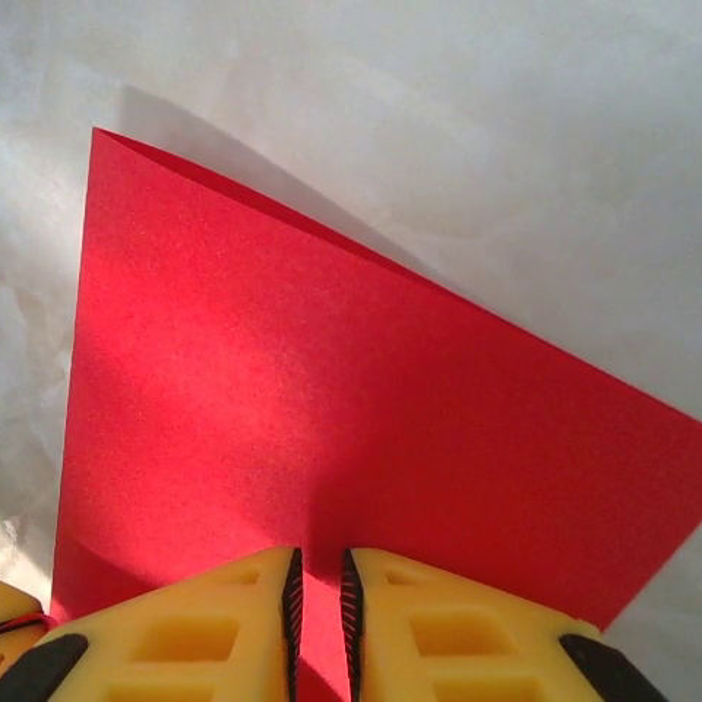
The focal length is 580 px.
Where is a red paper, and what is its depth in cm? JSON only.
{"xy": [281, 388], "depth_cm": 8.7}
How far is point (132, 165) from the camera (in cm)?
9.0
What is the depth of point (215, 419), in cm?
9.7
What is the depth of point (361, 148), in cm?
7.4
